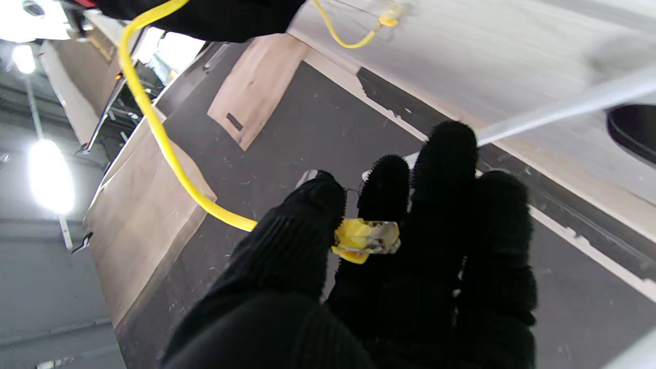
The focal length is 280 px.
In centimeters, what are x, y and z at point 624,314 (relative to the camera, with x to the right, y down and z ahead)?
(39.3, 16.9, 36.0)

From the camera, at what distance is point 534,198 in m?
0.425

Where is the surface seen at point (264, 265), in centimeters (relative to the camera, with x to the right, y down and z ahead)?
(-1.5, 1.9, 6.9)

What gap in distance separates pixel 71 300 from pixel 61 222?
0.821 metres

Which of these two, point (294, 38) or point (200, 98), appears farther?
point (200, 98)

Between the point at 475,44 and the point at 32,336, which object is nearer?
the point at 475,44

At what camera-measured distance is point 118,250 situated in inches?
40.74

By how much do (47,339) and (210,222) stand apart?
208.1 cm

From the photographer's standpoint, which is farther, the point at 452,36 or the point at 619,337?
the point at 619,337

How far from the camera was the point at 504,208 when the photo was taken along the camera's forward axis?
89 millimetres

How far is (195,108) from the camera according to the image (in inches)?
37.72

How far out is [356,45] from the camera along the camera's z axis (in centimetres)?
48.4

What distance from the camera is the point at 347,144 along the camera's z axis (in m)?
0.620

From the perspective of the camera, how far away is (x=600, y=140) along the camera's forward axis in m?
0.278

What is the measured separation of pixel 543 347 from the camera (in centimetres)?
39.1

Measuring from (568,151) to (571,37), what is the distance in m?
0.221

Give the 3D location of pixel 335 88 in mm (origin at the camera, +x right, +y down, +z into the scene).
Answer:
(22, -234, 667)

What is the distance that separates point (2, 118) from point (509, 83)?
4.791m

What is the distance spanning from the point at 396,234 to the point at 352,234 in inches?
0.65

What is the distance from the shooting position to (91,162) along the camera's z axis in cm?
314.0

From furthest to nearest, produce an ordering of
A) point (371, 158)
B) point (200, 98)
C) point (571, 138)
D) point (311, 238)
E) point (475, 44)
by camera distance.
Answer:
point (200, 98), point (371, 158), point (571, 138), point (475, 44), point (311, 238)

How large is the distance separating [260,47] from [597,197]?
85.0 cm

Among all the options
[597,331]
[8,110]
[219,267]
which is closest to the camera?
[597,331]
